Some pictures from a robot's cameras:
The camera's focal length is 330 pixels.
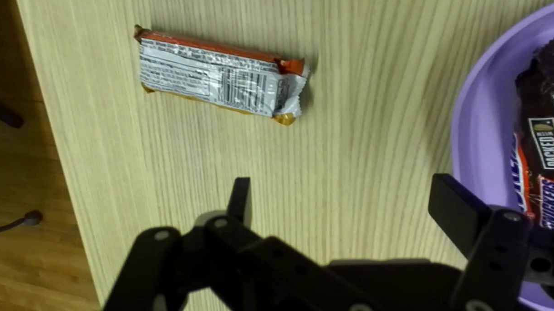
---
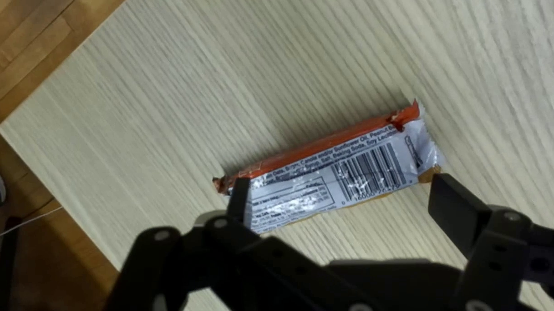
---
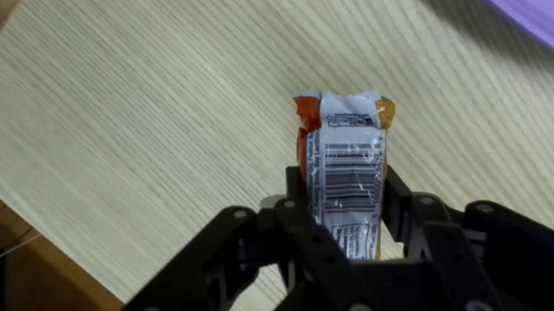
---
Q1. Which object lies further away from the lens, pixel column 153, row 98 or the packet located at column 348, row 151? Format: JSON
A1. {"value": "pixel column 153, row 98"}

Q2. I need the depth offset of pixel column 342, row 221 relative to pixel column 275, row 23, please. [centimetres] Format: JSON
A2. {"value_cm": -4.9}

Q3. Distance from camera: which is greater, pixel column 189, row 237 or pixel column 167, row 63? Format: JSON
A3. {"value": "pixel column 189, row 237"}

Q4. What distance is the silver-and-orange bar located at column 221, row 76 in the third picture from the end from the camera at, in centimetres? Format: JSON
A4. {"value_cm": 21.0}

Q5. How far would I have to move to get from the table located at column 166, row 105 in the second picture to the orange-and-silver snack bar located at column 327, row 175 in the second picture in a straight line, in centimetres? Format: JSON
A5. {"value_cm": 10.8}

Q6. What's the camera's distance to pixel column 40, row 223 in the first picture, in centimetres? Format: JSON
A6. {"value_cm": 146.9}

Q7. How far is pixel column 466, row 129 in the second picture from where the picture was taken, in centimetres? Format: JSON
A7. {"value_cm": 17.9}

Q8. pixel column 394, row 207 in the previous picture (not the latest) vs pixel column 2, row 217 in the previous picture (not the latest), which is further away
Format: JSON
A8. {"value": "pixel column 2, row 217 in the previous picture (not the latest)"}

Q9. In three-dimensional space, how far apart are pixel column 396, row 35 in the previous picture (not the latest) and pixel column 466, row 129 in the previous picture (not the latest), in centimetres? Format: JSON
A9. {"value_cm": 6.3}

